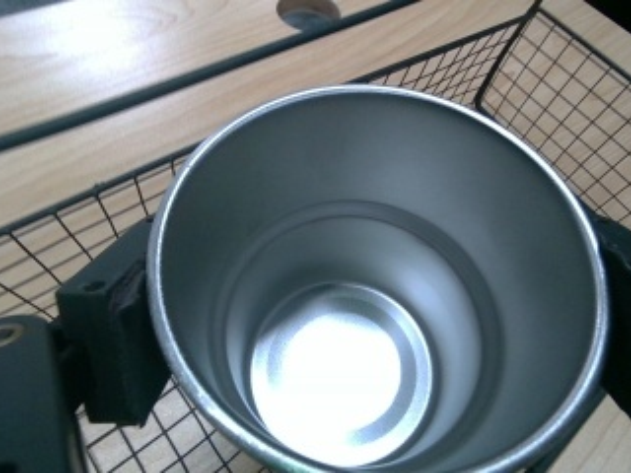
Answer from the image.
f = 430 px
Operator: How far from the camera would you say pixel [497, 207] is?
Robot: 0.093 m
Operator: What is the distance between the camera and pixel [399, 135]?
Robot: 0.096 m
Operator: Give an estimate of the distance between pixel [111, 22] and the steel cup at [369, 286].
Robot: 0.281 m
